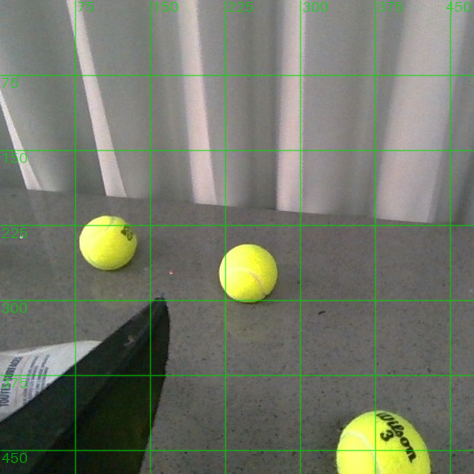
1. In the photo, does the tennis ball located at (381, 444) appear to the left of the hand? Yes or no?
no
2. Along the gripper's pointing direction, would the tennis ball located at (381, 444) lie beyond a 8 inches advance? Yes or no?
no
